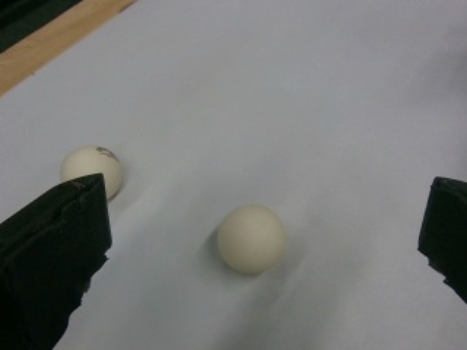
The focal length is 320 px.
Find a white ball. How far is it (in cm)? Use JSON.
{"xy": [251, 231], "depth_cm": 16.9}
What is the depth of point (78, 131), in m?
0.264
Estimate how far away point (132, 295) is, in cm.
19.2
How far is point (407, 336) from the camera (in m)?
0.172
